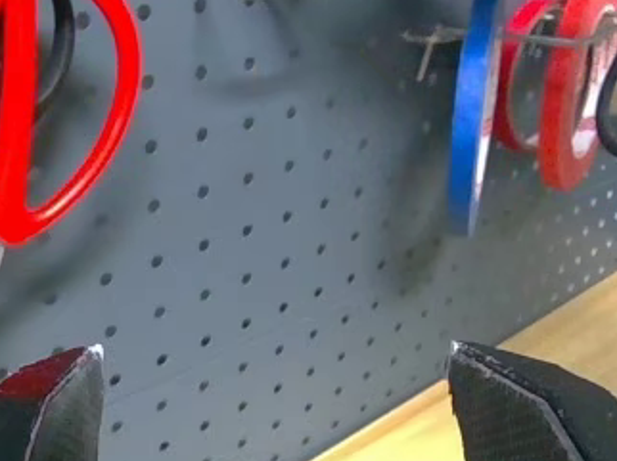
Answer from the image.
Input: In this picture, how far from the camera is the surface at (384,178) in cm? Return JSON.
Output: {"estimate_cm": 40.3}
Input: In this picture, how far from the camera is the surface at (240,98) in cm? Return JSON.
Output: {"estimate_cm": 31.5}
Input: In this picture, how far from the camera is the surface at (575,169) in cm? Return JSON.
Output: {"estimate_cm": 45.1}
